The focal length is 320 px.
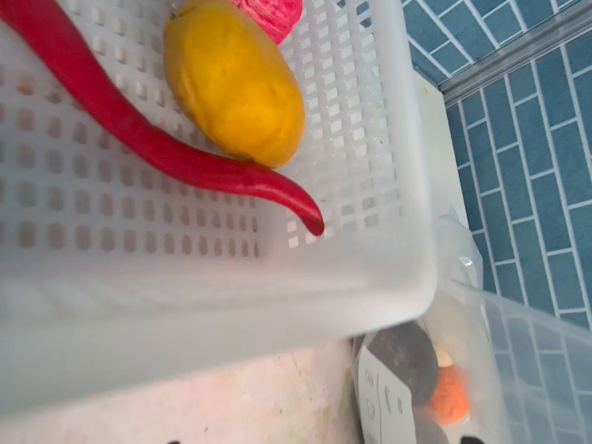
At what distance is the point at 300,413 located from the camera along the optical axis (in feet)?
0.686

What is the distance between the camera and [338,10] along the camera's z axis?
20.6 cm

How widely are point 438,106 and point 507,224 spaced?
9.17 inches

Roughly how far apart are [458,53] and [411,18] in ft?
0.455

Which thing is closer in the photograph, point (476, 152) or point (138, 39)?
point (138, 39)

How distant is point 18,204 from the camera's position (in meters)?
0.142

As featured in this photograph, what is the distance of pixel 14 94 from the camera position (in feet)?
0.499

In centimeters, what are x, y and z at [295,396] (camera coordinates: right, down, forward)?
(0.0, 11.4, 21.0)

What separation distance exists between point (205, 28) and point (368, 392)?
0.748 ft

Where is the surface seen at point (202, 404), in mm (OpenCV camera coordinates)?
(-51, 93, 168)

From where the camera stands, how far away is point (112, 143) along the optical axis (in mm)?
174

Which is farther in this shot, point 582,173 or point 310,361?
point 582,173

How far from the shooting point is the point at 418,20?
1.563 ft

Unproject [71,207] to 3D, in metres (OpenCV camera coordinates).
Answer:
(-0.100, -0.005, 0.154)

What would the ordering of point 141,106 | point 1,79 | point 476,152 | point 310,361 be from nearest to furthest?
point 1,79 < point 141,106 < point 310,361 < point 476,152

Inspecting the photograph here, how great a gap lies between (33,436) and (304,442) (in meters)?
0.150

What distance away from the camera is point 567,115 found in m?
0.504

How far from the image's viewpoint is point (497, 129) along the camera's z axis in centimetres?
57.7

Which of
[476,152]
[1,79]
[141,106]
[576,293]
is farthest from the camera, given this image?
[476,152]

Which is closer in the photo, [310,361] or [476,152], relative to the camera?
[310,361]

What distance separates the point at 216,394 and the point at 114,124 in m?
0.139

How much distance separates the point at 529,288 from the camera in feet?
1.708

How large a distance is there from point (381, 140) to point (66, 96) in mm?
152
